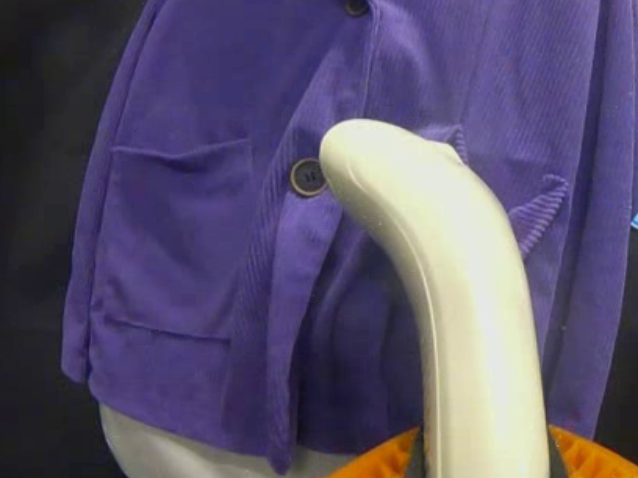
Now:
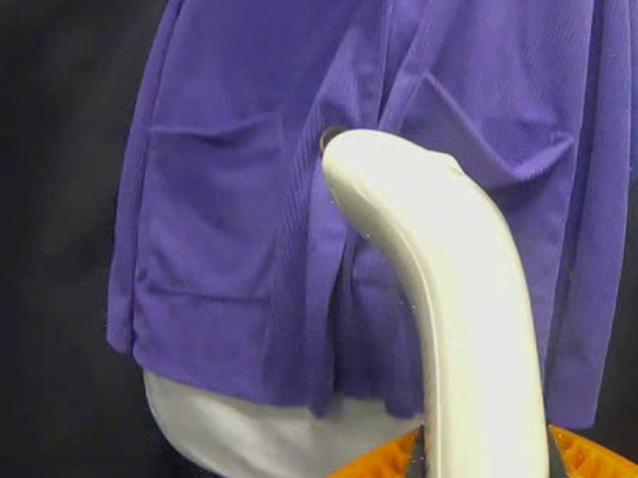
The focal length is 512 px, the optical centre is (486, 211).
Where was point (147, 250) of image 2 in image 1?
[104, 278]
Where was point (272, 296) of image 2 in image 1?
[234, 336]
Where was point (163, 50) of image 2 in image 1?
[134, 64]
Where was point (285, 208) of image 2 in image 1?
[250, 242]
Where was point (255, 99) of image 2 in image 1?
[225, 123]
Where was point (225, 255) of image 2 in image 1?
[186, 288]
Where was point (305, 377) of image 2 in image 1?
[266, 425]
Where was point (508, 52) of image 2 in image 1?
[501, 81]
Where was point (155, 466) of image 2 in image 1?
out of view
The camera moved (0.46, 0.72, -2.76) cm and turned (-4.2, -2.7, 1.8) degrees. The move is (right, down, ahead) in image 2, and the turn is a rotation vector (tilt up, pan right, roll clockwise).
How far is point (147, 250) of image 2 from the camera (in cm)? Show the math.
In image 1: (104, 278)
Lens distortion: too large to triangulate
Estimated depth ≈ 34.9 cm
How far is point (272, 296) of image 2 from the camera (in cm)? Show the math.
In image 1: (234, 336)
Lens distortion: too large to triangulate
Estimated depth ≈ 31.5 cm
